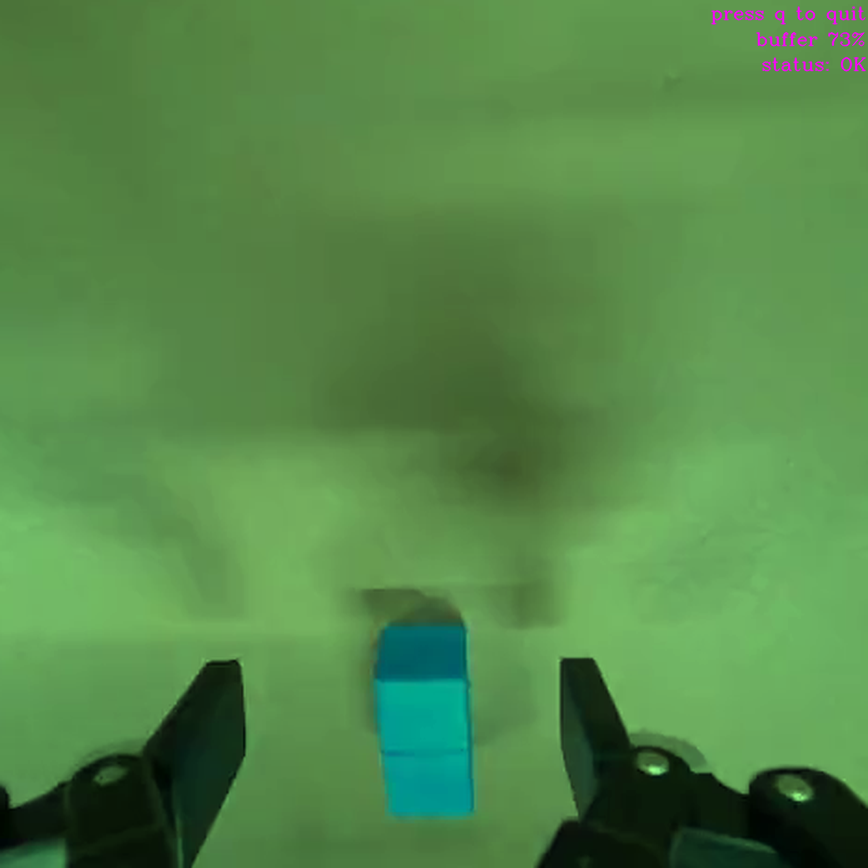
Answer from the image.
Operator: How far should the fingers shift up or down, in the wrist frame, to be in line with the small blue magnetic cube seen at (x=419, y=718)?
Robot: down 0.5 cm
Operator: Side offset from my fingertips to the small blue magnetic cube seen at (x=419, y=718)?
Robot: right 0.3 cm
